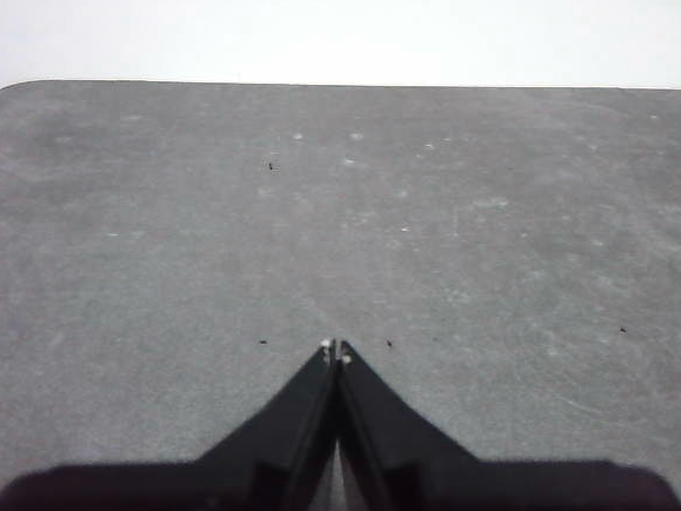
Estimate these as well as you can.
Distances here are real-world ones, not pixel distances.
**Question:** Based on this photo, what's the distance between pixel (85, 236) and pixel (421, 1)? Roughly is fine.
**Answer:** 20 inches

**Question:** How far does pixel (396, 294) lie from the point of view of this shot? Roughly is fine.
**Answer:** 14 inches

**Question:** Along the viewing direction, how far away is pixel (646, 393)? Roughly is fine.
**Answer:** 11 inches

**Question:** Could you work out the distance between pixel (582, 47) and pixel (396, 294)? Roughly is fine.
**Answer:** 22 inches

**Question:** pixel (461, 170) or pixel (605, 249) nearer to camera
**Answer:** Pixel (605, 249)

**Question:** Depth difference? pixel (582, 47) vs. pixel (85, 236). Roughly is fine.
**Answer:** 13 inches

**Question:** How far is pixel (421, 1) from where the picture was taken? Roughly is fine.
**Answer:** 27 inches

**Question:** Pixel (646, 393) and pixel (605, 249): distance? Roughly is fine.
**Answer:** 6 inches

